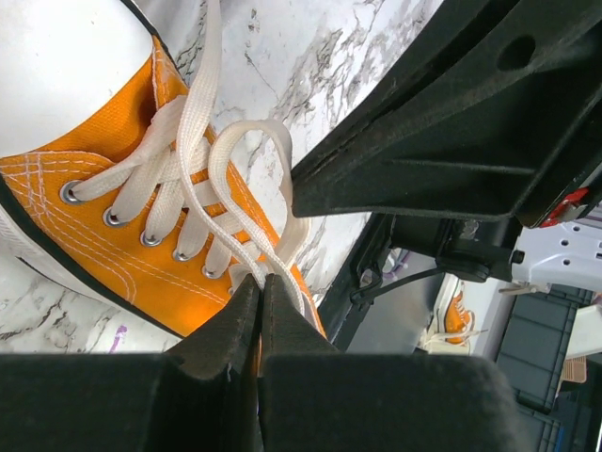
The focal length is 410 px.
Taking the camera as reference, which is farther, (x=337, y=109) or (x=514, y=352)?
(x=514, y=352)

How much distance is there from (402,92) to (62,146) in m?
0.103

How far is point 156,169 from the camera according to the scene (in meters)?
0.137

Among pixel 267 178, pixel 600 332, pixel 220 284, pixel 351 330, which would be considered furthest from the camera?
pixel 600 332

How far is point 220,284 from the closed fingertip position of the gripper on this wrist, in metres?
0.042

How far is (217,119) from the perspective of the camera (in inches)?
8.80

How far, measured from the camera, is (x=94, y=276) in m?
0.148

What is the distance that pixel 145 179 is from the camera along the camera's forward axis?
0.135m

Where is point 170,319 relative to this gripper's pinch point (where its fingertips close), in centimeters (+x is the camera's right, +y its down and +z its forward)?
(-4.5, 2.2, 3.2)

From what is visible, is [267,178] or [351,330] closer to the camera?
[267,178]

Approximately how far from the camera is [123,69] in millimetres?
122

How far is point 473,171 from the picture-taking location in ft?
0.490

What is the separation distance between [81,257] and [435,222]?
15.77 inches

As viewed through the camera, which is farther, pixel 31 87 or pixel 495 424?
pixel 31 87

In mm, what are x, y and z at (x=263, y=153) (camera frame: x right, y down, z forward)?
(-25, -47, 267)

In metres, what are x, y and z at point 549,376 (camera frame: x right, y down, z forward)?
(1.281, 0.773, 2.125)

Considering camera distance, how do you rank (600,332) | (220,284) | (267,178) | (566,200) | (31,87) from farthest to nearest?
1. (600,332)
2. (267,178)
3. (220,284)
4. (566,200)
5. (31,87)

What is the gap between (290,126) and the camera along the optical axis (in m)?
0.284

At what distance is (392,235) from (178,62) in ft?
1.165

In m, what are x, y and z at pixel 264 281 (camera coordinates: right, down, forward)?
(-0.012, 0.018, 0.133)

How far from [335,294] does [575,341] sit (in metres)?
2.326

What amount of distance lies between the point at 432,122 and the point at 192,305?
12.7cm

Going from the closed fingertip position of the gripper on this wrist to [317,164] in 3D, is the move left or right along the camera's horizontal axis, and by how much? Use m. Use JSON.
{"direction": "right", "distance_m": 0.019}

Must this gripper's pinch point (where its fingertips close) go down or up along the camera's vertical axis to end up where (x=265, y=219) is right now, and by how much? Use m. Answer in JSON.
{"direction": "up", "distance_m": 0.024}

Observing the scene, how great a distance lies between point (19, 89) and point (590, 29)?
145 mm

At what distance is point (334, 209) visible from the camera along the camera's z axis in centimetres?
14.7

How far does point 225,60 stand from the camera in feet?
0.711
